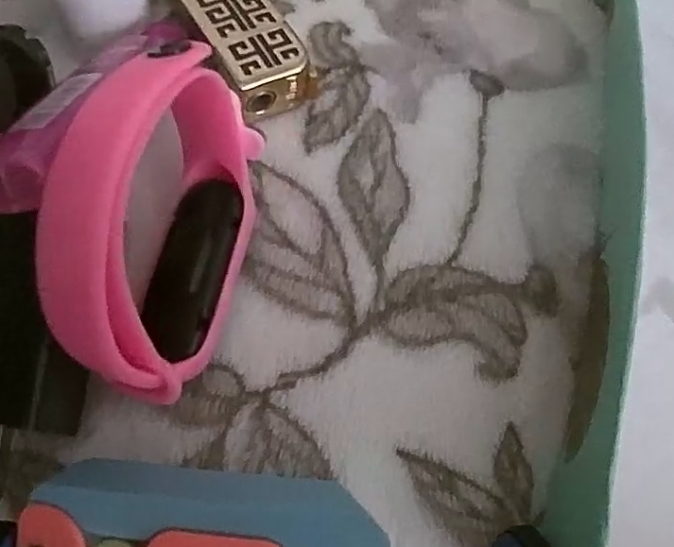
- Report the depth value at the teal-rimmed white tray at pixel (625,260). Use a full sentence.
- From where the picture was taken, the teal-rimmed white tray at pixel (625,260) is about 11.0 centimetres away.
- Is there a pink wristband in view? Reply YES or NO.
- YES.
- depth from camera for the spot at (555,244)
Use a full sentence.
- The spot at (555,244) lies at roughly 13.6 centimetres from the camera.
